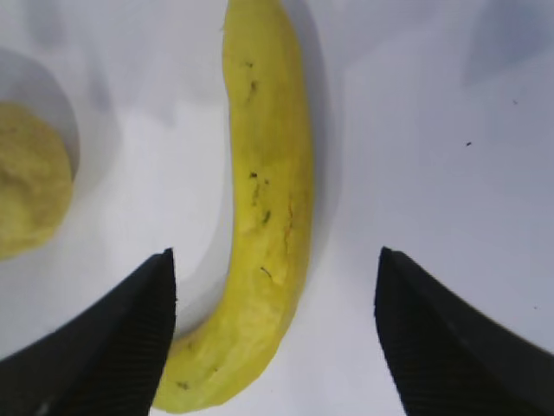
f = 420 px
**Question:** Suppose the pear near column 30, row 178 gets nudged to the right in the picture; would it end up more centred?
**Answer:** yes

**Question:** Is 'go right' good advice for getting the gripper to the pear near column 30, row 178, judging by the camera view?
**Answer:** no

